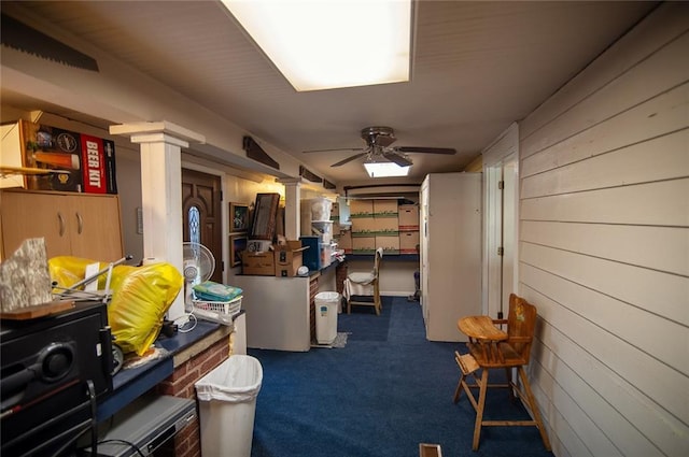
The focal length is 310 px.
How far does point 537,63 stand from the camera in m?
1.59

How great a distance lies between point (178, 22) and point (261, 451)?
2.33 metres

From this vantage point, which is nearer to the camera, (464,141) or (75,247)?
(75,247)

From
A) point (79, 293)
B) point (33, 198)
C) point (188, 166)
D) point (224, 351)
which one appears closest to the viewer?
point (79, 293)

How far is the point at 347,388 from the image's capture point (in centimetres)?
270

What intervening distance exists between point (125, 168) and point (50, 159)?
698 mm

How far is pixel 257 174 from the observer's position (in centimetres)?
420

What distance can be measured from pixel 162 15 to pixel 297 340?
3.10 metres

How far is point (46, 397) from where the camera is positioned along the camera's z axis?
0.89 meters

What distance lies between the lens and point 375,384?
2771 mm

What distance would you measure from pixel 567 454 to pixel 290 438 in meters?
1.67

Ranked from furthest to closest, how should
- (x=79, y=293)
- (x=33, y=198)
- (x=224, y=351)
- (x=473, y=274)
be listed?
(x=473, y=274), (x=224, y=351), (x=33, y=198), (x=79, y=293)

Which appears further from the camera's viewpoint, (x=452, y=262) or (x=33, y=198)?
(x=452, y=262)

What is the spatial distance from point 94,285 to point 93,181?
77 cm

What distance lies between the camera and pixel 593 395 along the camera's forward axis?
5.07 ft

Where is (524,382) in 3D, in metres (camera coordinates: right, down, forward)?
(1.23, 1.05, 2.14)

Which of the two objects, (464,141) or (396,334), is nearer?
(464,141)

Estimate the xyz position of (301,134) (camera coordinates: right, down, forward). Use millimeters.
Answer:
(-384, -847, 2836)

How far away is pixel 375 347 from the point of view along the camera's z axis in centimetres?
356

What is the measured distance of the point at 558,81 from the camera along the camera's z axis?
5.84 feet

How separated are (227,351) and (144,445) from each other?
2.82ft

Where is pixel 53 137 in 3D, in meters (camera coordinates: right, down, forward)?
(-1.53, -0.48, 1.65)

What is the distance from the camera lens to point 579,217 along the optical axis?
1.66m
